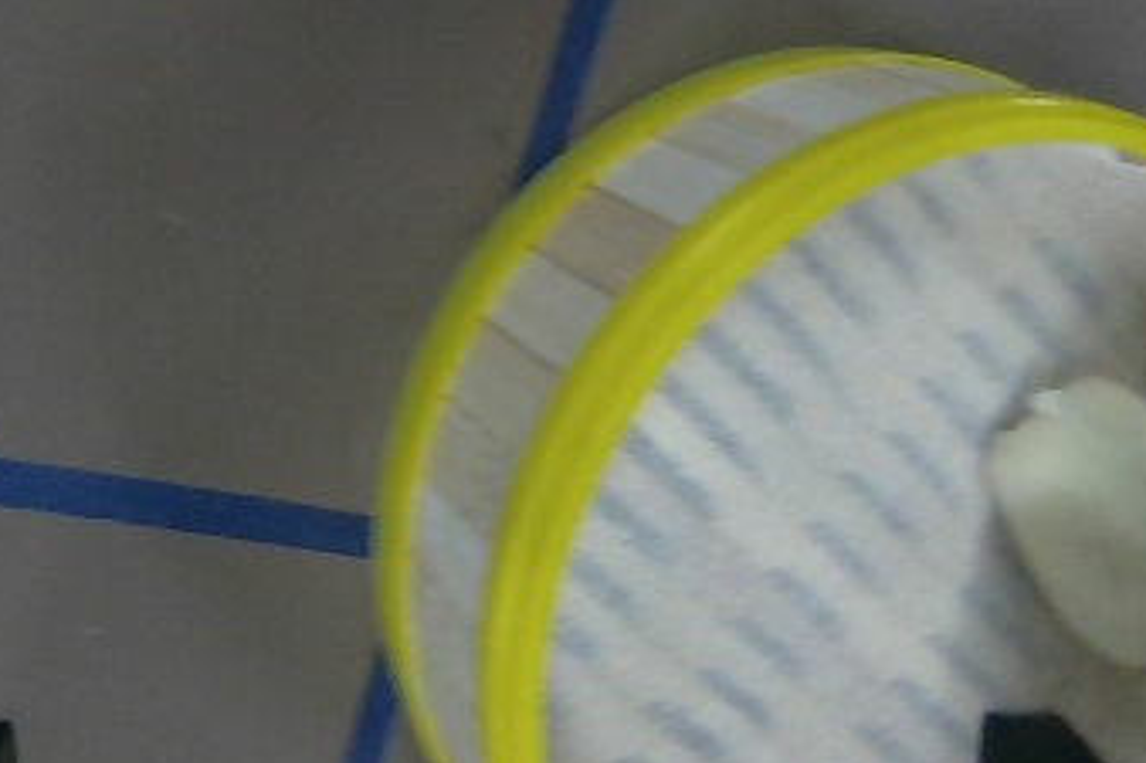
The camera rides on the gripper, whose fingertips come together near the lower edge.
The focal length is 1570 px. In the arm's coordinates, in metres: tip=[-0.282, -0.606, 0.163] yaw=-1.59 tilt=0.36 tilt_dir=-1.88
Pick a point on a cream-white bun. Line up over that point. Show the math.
Cream-white bun: at (1103, 530)
Spot straight below the gripper: (147, 318)
Gap right in the picture ~ 0.182 m
Gap up in the picture ~ -0.050 m
Picture right, in the arm's axes = (cos(yaw), sin(yaw)) = (cos(-1.59), sin(-1.59)) = (-0.019, -1.000)
Picture up, in the arm's axes = (-sin(yaw), cos(yaw)) = (1.000, -0.019)
Move = gap right * picture right + gap up * picture up = 0.182 * (-0.019, -1.000) + (-0.050) * (1.000, -0.019) = (-0.053, -0.181) m
Target = tip + move = (-0.282, -0.606) + (-0.053, -0.181) = (-0.335, -0.787) m
Length of the move = sqrt((-0.053)**2 + (-0.181)**2) = 0.189 m
Already lined up (within 0.02 m)? 0.189 >= 0.02, so no
